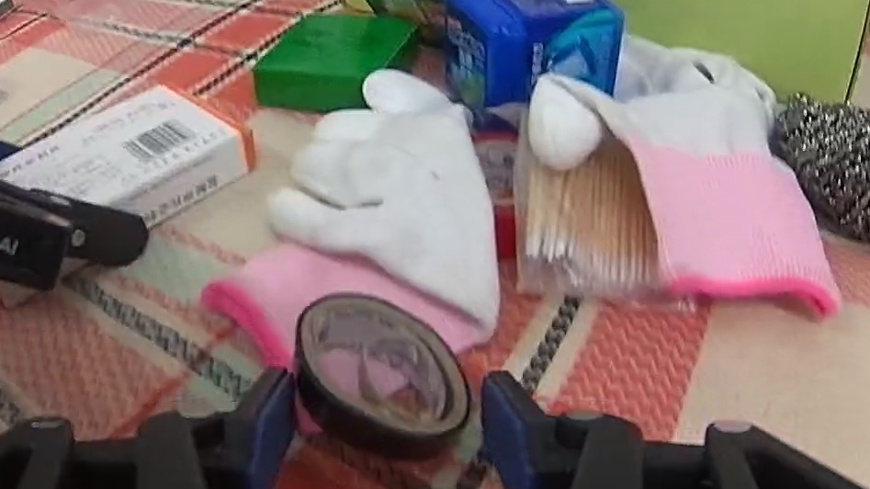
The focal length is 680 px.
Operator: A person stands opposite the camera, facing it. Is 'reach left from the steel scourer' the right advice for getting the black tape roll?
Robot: No
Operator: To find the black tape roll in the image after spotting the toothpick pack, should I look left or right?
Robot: Left
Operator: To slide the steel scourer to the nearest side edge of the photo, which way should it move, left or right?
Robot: Right
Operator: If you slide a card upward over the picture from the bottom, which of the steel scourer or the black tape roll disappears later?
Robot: The steel scourer
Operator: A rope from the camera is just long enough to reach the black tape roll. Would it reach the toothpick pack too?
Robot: No
